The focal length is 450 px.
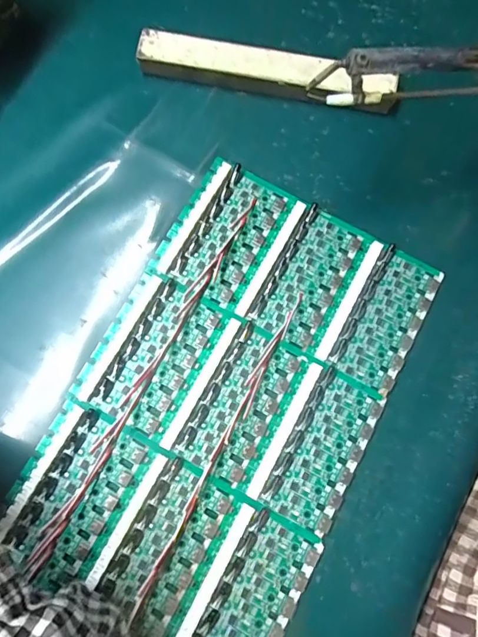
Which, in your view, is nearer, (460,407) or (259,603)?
(259,603)

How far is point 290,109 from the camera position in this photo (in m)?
0.353

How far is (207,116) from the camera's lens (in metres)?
0.351

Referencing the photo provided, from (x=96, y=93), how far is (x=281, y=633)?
40.4 cm

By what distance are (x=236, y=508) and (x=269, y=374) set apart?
0.088 meters

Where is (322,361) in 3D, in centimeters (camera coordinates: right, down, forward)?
(5.7, 2.9, 30.6)

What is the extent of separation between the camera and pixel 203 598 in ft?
0.888

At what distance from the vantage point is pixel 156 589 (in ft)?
0.895

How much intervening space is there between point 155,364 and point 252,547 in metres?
0.133

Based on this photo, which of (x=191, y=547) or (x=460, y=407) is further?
(x=460, y=407)

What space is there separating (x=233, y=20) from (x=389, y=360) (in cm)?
33.4

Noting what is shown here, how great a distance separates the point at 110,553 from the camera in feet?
0.894

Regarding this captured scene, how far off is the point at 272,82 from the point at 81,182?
16.6cm

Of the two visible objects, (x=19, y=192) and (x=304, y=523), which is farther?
(x=19, y=192)

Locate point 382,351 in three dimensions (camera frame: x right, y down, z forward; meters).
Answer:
(0.100, 0.023, 0.312)

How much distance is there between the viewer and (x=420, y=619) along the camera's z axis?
1.014ft

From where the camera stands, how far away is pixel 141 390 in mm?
300

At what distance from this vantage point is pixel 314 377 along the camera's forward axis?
0.303 m

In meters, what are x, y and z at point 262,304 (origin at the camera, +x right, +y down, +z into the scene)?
(0.017, -0.010, 0.313)

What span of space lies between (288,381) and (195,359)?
65 millimetres

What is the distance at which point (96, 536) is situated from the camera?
0.912 ft
